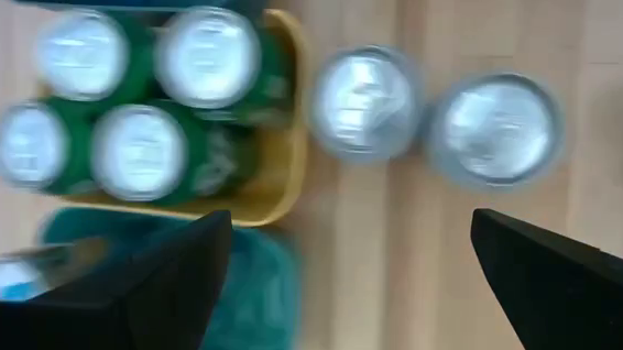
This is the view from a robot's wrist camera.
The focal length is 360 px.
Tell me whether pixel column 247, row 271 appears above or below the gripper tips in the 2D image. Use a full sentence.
In the 2D image, pixel column 247, row 271 is below the gripper tips.
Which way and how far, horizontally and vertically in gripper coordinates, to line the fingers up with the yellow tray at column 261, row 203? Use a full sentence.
The sideways and vertical offset from the gripper's axis to the yellow tray at column 261, row 203 is 60 mm left and 71 mm down.
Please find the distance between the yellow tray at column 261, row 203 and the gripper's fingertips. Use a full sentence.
The distance from the fingertips to the yellow tray at column 261, row 203 is 190 mm.
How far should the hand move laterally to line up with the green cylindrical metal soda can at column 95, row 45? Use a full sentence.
With respect to the gripper tips, the lateral displacement of the green cylindrical metal soda can at column 95, row 45 is 146 mm left.
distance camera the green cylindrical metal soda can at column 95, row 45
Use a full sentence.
The green cylindrical metal soda can at column 95, row 45 appears at a camera distance of 210 mm.
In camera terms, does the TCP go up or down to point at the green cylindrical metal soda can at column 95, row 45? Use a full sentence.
As shown by the wrist cam, the gripper reaches the green cylindrical metal soda can at column 95, row 45 in aim by moving up.
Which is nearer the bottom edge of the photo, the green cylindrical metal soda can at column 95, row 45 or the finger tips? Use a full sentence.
The finger tips are nearer the bottom of the photo than the green cylindrical metal soda can at column 95, row 45.
